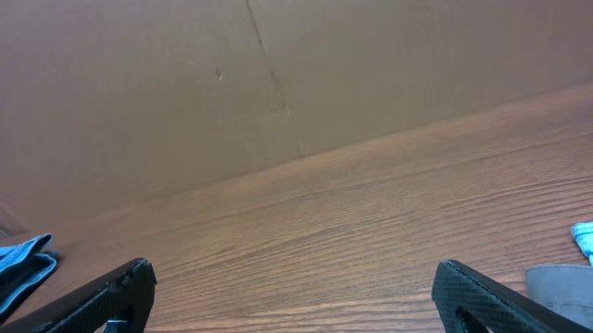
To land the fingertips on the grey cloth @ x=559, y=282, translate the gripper two hundred one millimetres to the right, one hundred four millimetres down and ninety-nine millimetres forward.
